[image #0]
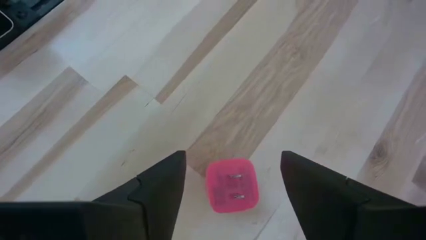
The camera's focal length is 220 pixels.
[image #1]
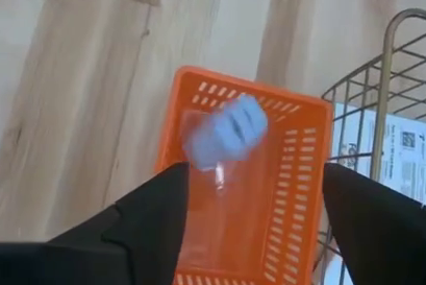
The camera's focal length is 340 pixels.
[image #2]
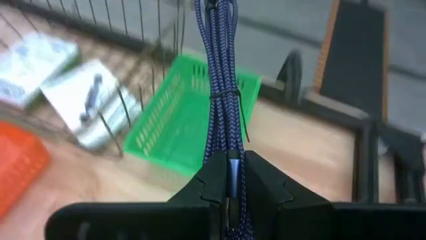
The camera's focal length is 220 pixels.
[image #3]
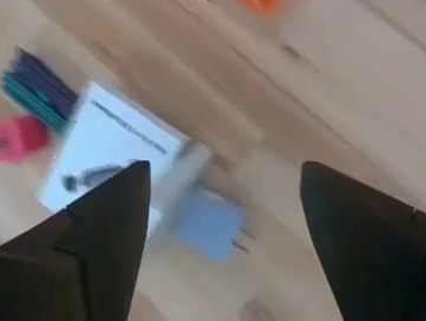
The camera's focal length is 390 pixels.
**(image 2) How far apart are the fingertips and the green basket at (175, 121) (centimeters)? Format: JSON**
{"result_cm": 19.8}

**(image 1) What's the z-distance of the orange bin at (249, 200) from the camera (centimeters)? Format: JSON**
{"result_cm": 27.1}

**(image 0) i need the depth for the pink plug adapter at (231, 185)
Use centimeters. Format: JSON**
{"result_cm": 14.3}

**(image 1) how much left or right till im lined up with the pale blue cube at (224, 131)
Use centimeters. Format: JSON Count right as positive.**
{"right_cm": -1.1}

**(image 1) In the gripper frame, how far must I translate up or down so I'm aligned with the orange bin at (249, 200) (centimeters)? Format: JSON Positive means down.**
{"down_cm": 10.1}

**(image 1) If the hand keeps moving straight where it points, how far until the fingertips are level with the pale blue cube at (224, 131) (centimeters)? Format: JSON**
{"result_cm": 11.0}

